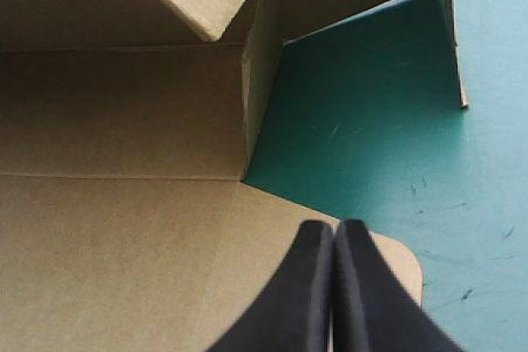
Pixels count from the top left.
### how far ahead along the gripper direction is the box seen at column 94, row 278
Roughly 13.5 cm.

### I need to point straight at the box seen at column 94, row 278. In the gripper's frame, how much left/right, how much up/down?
Go 11.5 cm to the left and 10.6 cm down.

